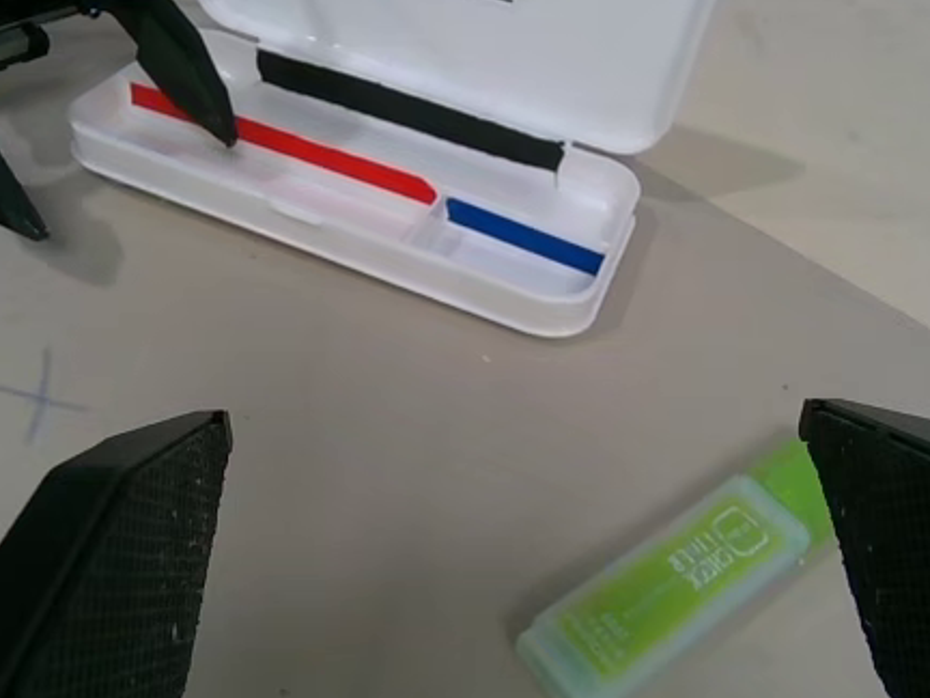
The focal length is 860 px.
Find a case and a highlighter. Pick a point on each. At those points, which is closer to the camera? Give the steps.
Case: at (418, 61), depth ≈ 33.8 cm
Highlighter: at (687, 578), depth ≈ 20.7 cm
Depths: 20.7 < 33.8
Closer to the camera: highlighter
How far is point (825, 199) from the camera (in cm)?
35.2
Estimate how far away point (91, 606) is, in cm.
6.5
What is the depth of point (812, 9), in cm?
48.7
